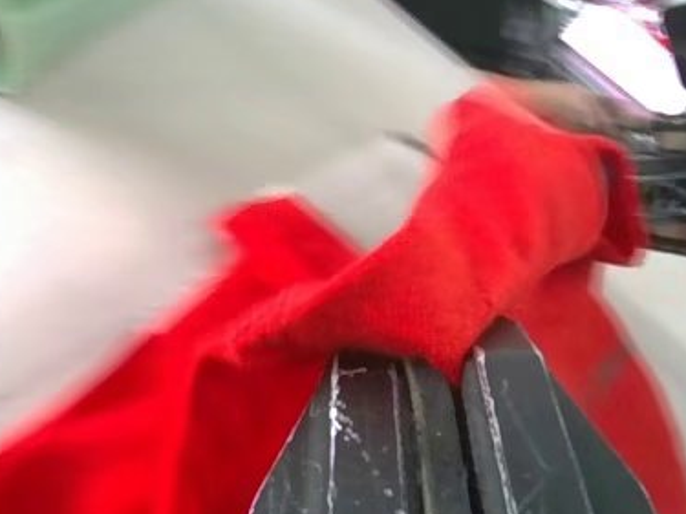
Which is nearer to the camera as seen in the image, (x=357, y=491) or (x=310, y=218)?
(x=357, y=491)

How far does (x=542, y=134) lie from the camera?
0.114 m

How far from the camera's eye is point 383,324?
0.075m

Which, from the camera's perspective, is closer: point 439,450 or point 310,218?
point 439,450

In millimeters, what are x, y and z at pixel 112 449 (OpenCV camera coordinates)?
(-50, 41, 153)

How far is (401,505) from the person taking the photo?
0.060 m

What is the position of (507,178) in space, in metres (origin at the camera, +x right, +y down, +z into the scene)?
(0.023, -0.011, 0.100)

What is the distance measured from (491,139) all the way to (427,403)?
0.053 metres

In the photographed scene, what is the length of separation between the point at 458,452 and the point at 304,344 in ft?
0.070

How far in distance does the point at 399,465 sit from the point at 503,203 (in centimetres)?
4.4

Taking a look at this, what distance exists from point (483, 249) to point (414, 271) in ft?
0.040

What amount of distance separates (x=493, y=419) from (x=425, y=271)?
1.9 cm

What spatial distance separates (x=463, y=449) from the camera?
6.5 centimetres

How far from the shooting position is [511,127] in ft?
0.370

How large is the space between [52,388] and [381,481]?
5.62 inches

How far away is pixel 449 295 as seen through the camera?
0.077m

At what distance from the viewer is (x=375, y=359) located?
74mm

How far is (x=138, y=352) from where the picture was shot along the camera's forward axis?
0.645 feet

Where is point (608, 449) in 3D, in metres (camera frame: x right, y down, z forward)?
(0.024, 0.017, 0.064)

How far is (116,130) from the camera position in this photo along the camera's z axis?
0.944 ft
